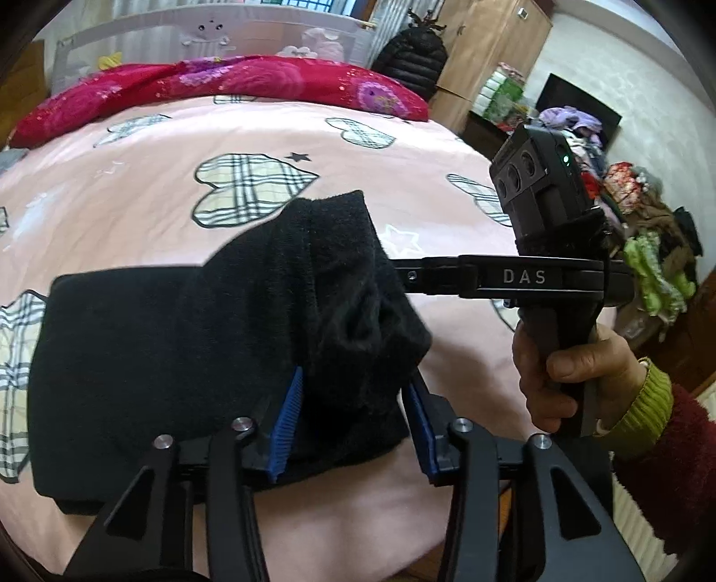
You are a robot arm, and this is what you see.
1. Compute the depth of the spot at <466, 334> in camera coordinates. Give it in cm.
roughly 27.1 centimeters
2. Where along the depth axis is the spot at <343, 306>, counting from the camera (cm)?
roughly 11.9 centimeters
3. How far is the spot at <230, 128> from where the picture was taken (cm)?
roughly 46.6 centimeters
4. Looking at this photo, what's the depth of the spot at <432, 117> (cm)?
roughly 209.3 centimeters
